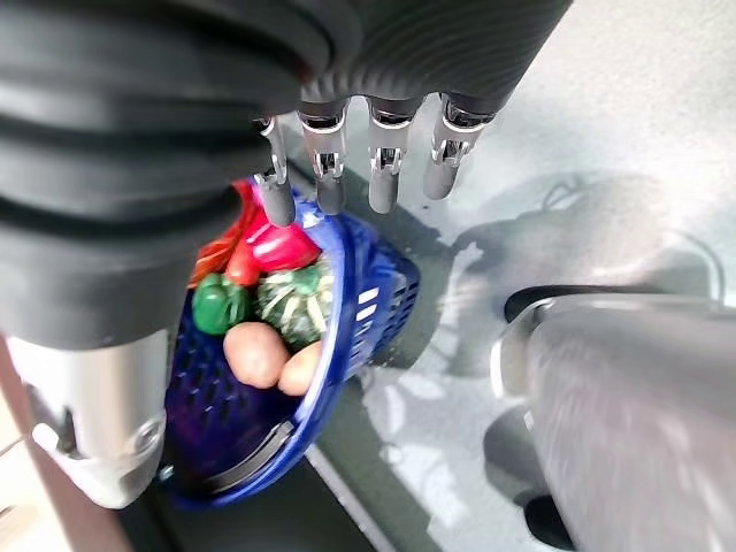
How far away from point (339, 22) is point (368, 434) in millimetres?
729

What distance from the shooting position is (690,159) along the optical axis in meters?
0.483

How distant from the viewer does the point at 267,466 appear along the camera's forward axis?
318 millimetres

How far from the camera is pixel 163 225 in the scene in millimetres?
48

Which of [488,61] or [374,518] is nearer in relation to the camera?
[488,61]

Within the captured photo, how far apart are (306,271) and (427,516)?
50.9cm

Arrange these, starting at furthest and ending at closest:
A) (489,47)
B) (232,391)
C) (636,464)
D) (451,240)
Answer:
1. (451,240)
2. (232,391)
3. (636,464)
4. (489,47)

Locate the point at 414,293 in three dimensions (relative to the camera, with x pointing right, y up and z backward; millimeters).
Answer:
(92, -2, -513)

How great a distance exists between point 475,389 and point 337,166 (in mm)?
566

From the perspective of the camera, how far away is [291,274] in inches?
20.53

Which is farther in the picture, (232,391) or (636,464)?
(232,391)

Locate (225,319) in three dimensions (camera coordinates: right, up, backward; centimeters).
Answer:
(-17.6, -3.8, -52.0)

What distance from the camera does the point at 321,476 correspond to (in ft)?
2.185

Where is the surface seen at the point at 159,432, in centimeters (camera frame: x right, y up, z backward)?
(-3.8, -2.8, -7.3)

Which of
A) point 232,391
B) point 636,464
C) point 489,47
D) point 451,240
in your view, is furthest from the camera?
point 451,240

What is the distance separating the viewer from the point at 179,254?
0.052m

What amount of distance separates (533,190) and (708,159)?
20.9 cm

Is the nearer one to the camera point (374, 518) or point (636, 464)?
point (636, 464)

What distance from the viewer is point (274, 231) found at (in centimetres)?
45.7

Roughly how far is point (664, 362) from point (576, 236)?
0.481 metres

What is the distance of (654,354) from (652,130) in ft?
1.741

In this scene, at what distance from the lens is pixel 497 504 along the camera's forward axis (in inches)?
24.32

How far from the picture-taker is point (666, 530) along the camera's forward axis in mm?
88
